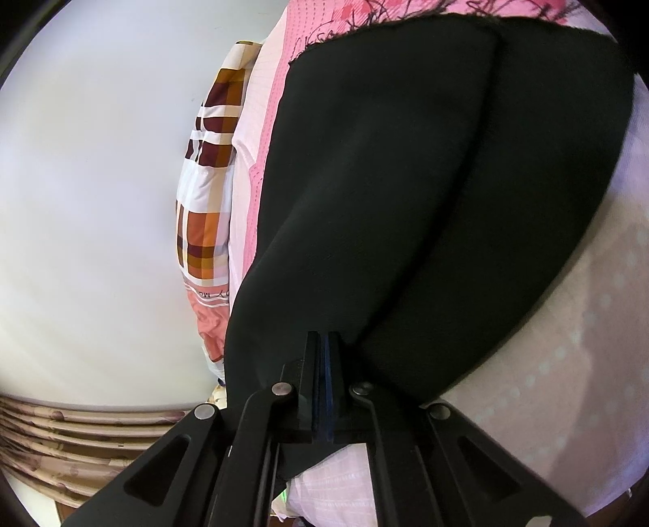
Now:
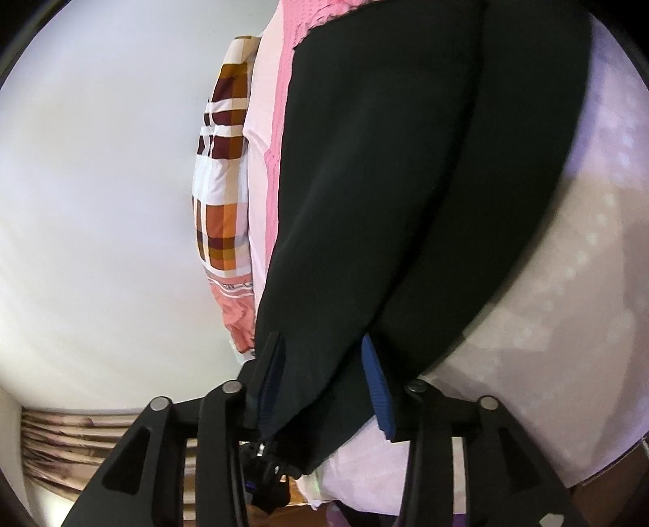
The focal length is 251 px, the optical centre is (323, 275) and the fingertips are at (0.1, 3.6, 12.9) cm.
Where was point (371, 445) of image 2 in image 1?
[335, 475]
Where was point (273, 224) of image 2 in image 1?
[253, 239]
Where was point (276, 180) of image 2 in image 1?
[257, 197]
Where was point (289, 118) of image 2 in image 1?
[277, 135]
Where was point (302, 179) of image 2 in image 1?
[287, 196]
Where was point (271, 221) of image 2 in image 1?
[250, 236]
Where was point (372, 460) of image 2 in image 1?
[334, 490]
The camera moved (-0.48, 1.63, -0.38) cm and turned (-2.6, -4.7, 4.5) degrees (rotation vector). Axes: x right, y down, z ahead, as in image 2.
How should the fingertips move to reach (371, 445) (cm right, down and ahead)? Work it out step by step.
Same point in image 1: (335, 475)
Lens distortion: too large to triangulate
Depth ~ 14.6 cm
Right of the camera ~ 3.4 cm
Down from the camera ~ 12.0 cm
From the fingertips = (right, down, depth) - fingertips = (3.4, 12.0, 14.6) - (0.1, 3.6, 12.9) = (3.3, 8.4, 1.7) cm
Between the fingers? no
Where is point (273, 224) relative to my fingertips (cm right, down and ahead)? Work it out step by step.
Same point in image 1: (253, 239)
Lens distortion: small
With the camera's turn undone = (253, 239) rotated by (2.6, 4.7, -4.5) degrees = (271, 233)
Shift in y = 233 - 224 = 9 px, too small to triangulate
Depth ~ 31.9 cm
Right of the camera ~ -6.5 cm
Down from the camera ~ -6.7 cm
From the fingertips = (right, down, depth) - fingertips = (-6.5, -6.7, 31.9) - (0.1, 3.6, 12.9) = (-6.6, -10.3, 19.0) cm
Between the fingers? no
